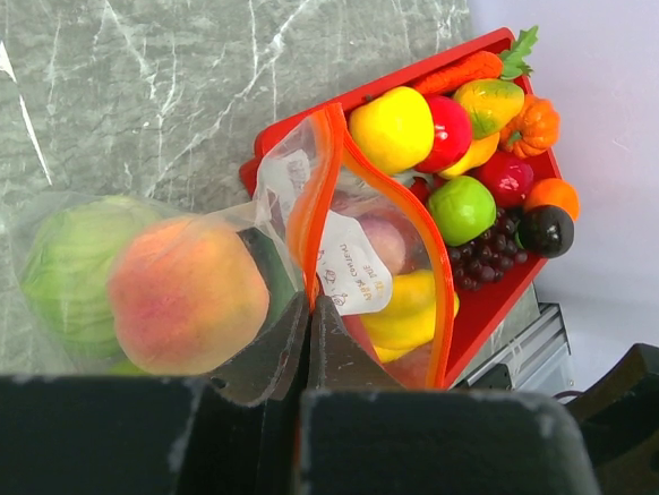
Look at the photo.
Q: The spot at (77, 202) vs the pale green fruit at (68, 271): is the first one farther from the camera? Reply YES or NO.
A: YES
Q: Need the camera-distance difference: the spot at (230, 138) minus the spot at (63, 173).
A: 8.3 cm
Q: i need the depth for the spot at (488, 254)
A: 53.3 cm
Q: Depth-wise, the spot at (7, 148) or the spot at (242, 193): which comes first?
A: the spot at (7, 148)
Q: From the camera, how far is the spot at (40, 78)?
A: 31.2 cm
